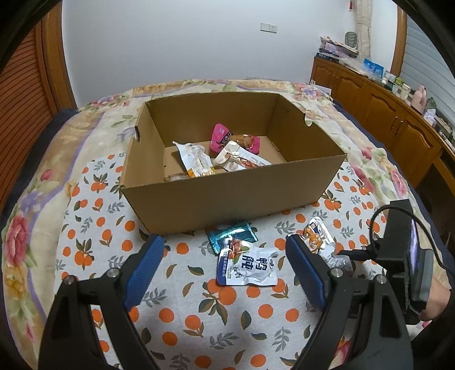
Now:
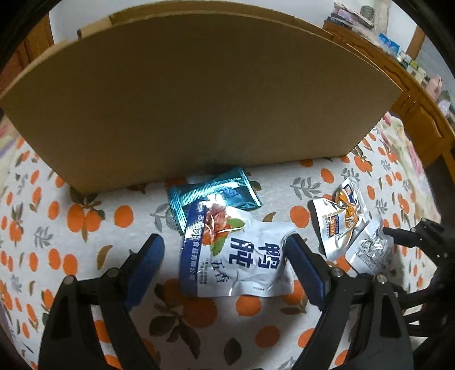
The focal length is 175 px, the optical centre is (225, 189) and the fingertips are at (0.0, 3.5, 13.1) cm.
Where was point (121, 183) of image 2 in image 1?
[179, 230]
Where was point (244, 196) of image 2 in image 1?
[248, 235]
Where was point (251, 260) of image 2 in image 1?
[252, 266]
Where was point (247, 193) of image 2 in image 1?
[250, 234]
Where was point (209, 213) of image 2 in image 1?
[231, 244]
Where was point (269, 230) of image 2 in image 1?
[262, 251]
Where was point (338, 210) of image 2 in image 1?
[304, 238]
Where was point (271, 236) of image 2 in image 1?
[263, 254]
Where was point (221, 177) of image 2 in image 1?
[235, 226]
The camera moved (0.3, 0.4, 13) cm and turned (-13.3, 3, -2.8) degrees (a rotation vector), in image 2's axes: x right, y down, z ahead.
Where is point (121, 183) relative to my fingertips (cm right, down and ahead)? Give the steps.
In image 1: (179, 230)
Lens distortion: too large to triangulate
Estimated depth ≈ 12.7 cm
Right of the camera ≈ -8.7 cm
Down from the camera ≈ -0.4 cm
Offset = (right, down, depth) − fingertips = (-8.7, -0.4, 12.7) − (0.0, 3.5, 13.1) = (-8.7, -3.9, -0.4) cm
Is that point where the fingertips would close? no
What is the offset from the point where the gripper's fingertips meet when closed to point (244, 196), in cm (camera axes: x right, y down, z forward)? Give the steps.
In image 1: (248, 235)
Lens distortion: small
With the camera's turn undone = (248, 235) rotated by (13.3, -3, 2.8) degrees = (237, 194)
Parallax in x = 237 − 244 = -7 px, too small to triangulate
Estimated depth ≈ 13.9 cm
Right of the camera = (x − centre x) × depth ÷ focal length = (244 − 225) × 13.9 ÷ 175 = 1.5 cm
Down from the camera = (y − centre y) × depth ÷ focal length = (196 − 189) × 13.9 ÷ 175 = 0.6 cm
Offset = (right, down, depth) − fingertips = (1.5, 0.6, 13.9) − (0.0, 3.5, 13.1) = (1.5, -2.9, 0.8) cm
Is that point where the fingertips would close? no
